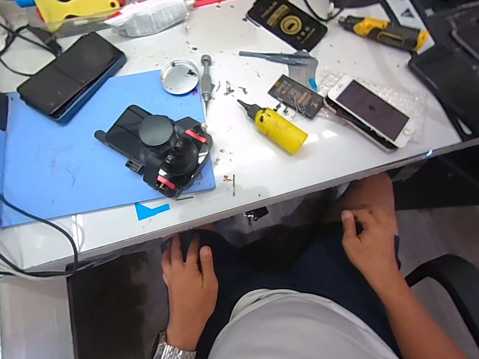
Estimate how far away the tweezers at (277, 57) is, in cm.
38.1
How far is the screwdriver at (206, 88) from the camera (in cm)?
36.3
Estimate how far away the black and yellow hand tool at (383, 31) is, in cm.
37.7
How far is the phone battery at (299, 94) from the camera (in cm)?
35.6
